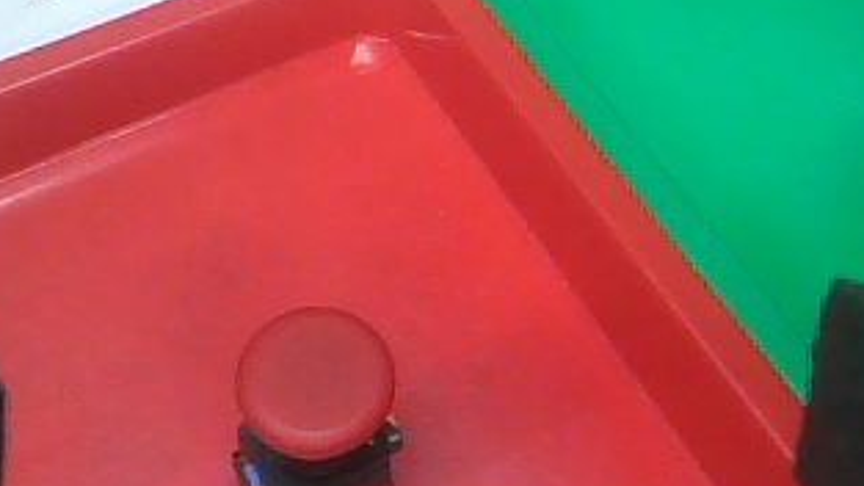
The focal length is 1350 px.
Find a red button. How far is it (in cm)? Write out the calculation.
Pixel: (316, 374)
Edge pixels: (236, 383), (393, 383)
Apparent size = 393 - 236 = 157 px
Physical size ~ 3.7 cm
Distance from the camera = focal length * physical size / apparent size = 1350 * 3.7 / 157 = 31.8 cm
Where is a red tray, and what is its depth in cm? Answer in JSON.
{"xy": [316, 131], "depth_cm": 45.9}
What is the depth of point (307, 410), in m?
0.32
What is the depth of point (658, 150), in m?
0.46
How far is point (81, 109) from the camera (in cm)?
44.3
